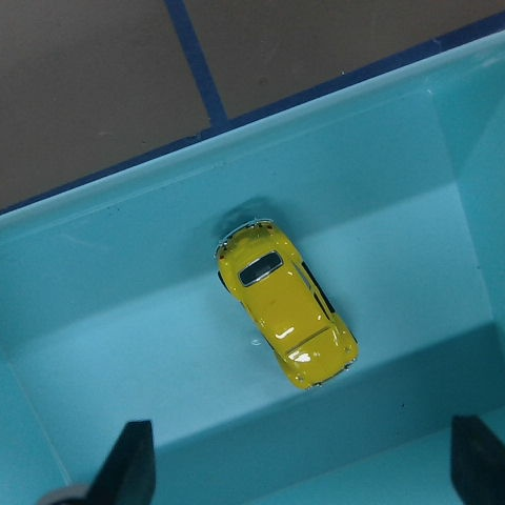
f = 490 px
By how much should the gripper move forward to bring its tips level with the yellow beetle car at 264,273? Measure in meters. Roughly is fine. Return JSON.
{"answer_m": 0.11}
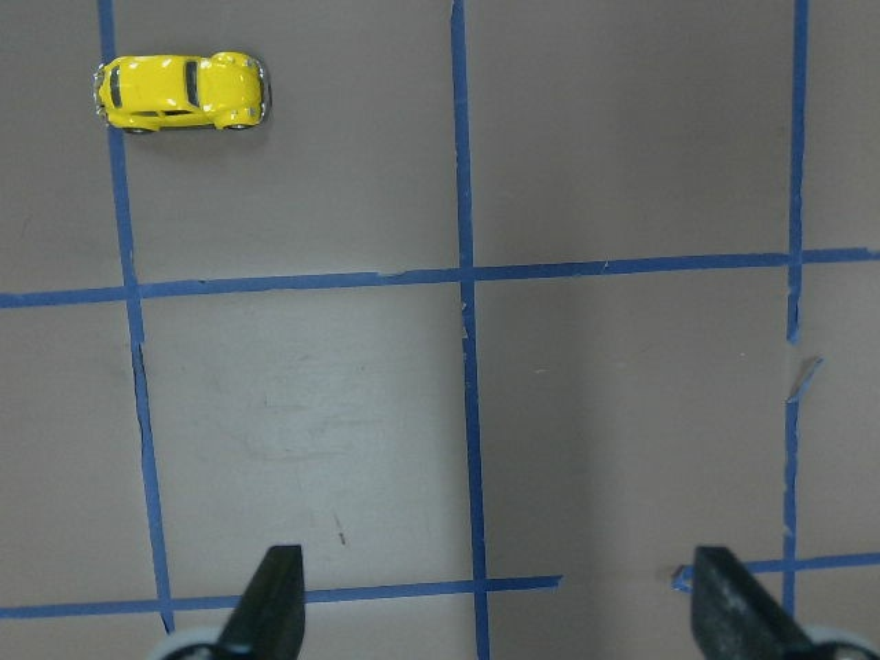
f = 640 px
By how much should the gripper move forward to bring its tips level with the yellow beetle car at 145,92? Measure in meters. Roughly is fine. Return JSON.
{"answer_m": 0.26}
